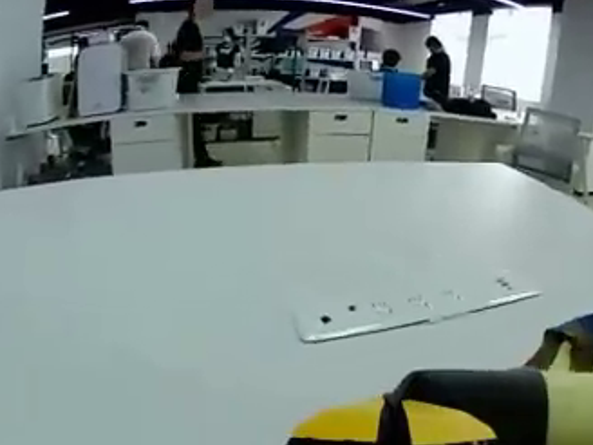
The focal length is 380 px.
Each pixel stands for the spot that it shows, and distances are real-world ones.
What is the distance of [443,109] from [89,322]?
8.697 ft

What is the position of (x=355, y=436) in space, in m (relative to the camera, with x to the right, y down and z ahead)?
(0.013, 0.057, 0.090)

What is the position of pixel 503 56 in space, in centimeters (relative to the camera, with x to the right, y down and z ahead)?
(305.2, -265.9, 489.9)

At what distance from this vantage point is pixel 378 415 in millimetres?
101

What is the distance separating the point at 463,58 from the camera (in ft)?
18.899

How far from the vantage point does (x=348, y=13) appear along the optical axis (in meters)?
6.167

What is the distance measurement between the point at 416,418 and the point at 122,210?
647 mm

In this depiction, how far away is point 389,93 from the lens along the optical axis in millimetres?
2440

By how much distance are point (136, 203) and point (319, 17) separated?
6.566m

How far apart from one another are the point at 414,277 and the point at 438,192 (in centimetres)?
35.9

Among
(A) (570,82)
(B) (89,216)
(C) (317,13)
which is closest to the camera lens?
(B) (89,216)

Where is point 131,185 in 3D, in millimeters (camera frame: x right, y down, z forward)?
(-360, -80, 765)

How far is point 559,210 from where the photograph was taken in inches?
26.35

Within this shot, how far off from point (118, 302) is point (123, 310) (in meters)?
0.017

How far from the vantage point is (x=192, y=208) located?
639mm

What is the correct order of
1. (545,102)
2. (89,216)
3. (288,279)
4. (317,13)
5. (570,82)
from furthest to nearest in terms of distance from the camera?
(317,13) → (545,102) → (570,82) → (89,216) → (288,279)

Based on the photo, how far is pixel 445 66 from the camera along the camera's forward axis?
4111 millimetres

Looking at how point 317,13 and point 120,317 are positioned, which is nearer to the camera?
point 120,317

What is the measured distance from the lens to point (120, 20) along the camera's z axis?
17.329 ft

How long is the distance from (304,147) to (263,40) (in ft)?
13.293

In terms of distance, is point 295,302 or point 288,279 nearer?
point 295,302

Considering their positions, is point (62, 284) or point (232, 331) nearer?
point (232, 331)

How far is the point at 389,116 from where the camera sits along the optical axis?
225.1 cm
